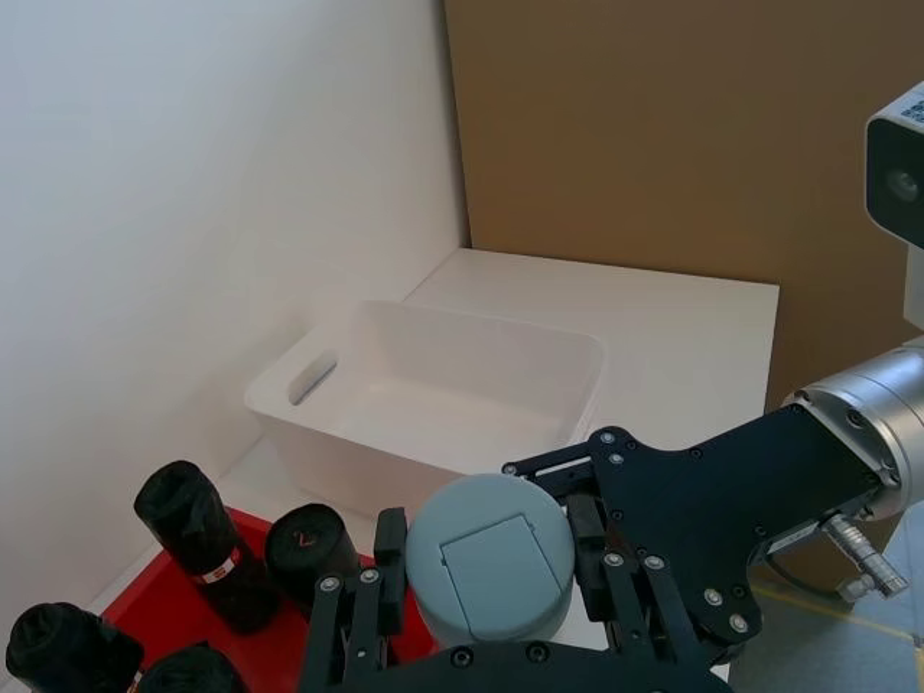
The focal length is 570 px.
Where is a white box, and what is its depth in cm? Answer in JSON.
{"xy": [396, 400], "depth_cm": 65.6}
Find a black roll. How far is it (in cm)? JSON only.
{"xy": [178, 504], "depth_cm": 35.4}
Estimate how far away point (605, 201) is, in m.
0.82
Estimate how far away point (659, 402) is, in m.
0.61
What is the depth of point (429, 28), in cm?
79.8
